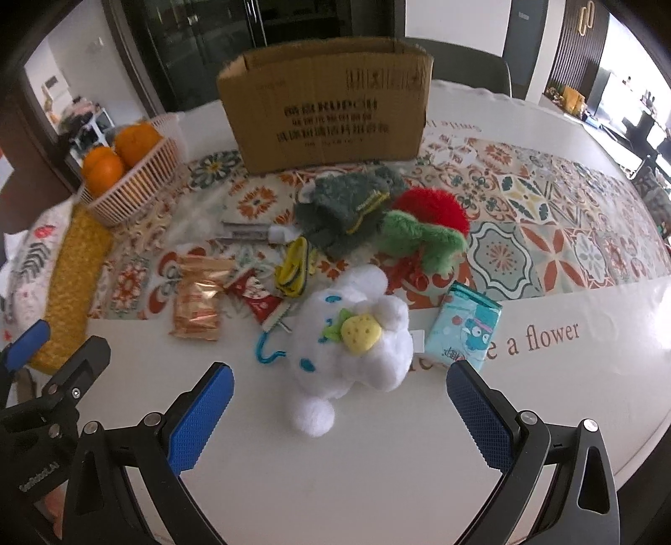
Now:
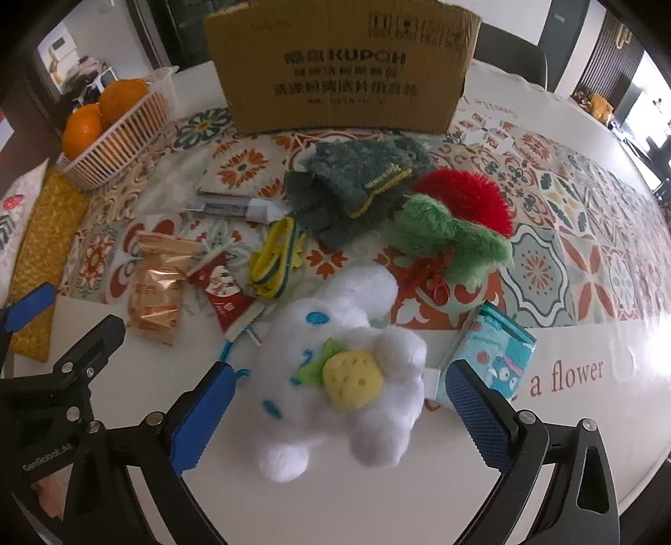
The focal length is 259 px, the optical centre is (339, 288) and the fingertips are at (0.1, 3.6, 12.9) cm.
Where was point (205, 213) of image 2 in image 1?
[233, 239]
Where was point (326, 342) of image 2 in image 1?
[340, 311]
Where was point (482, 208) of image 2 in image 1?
[441, 213]
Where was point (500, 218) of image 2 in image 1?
[456, 218]
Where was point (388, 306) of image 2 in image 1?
[382, 293]
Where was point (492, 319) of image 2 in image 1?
[461, 293]
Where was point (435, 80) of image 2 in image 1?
[402, 117]
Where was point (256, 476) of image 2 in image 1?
[292, 440]
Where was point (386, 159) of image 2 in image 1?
[369, 187]
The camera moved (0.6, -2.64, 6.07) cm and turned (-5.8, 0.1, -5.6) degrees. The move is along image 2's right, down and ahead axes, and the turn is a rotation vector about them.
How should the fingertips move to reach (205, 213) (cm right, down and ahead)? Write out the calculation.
In image 1: (233, 239)
Lens distortion: too large to triangulate
Depth by eye ≈ 19.3 cm
Right of the camera ≈ -11.4 cm
Down from the camera ≈ -6.4 cm
Offset = (right, down, depth) − fingertips = (-11.4, -6.4, 19.3) − (0.1, 3.6, 12.9) = (-11.5, -10.0, 6.4) cm
Is that point where the fingertips would close? no
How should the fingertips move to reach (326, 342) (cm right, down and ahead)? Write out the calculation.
In image 1: (340, 311)
Lens distortion: small
Corrected for the turn = (340, 311) rotated by (5.8, -0.1, 5.6) degrees = (339, 285)
Shift in y = 285 − 342 = -57 px
Pixels from centre = 285 − 288 = -3 px
Depth = (focal length × move down − pixels from centre × move ahead) ÷ shift = (259 × (-2.64) − (-3) × 6.07) ÷ (-57) = (-683.76 − (-18.21)) ÷ (-57) = -665.55 ÷ (-57) = 11.7 cm
Right of the camera = (x − centre x) × depth ÷ focal length = (326 − 339) × 11.7 ÷ 259 = -0.6 cm
Down from the camera = (y − centre y) × depth ÷ focal length = (342 − 288) × 11.7 ÷ 259 = 2.4 cm
Offset = (right, down, depth) − fingertips = (-0.6, 2.4, 11.7) − (0.1, 3.6, 12.9) = (-0.7, -1.2, -1.2) cm
Is that point where the fingertips would close? maybe
